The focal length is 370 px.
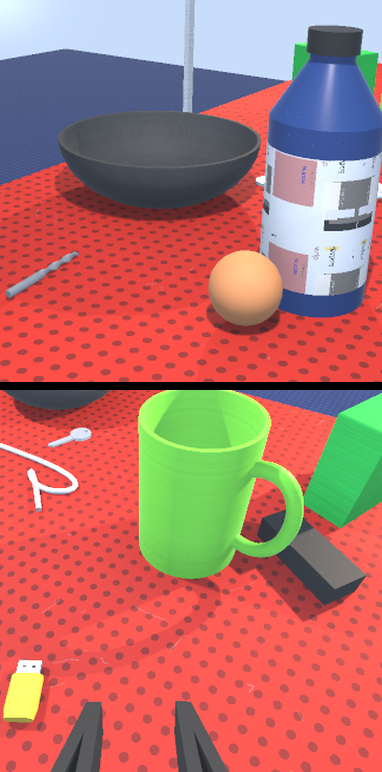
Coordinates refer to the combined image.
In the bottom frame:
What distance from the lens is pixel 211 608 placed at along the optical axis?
0.266 meters

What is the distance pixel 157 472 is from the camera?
0.218 metres

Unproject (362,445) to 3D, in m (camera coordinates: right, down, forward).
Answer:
(0.119, -0.096, 0.283)

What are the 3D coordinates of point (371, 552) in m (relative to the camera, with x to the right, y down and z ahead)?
(0.140, -0.023, 0.317)

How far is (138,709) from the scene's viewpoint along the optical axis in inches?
8.50

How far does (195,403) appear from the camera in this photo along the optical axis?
25.2 centimetres

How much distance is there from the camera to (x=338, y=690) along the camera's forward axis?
239 mm

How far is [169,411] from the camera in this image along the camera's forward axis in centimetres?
24.9

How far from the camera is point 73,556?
0.282 meters

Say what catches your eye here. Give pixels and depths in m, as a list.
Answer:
- box (378, 448): 0.276 m
- block (314, 560): 0.279 m
- mug (204, 482): 0.213 m
- key (74, 435): 0.384 m
- plug (24, 692): 0.204 m

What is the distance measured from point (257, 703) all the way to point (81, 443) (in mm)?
306

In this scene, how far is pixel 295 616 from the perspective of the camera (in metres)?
0.269
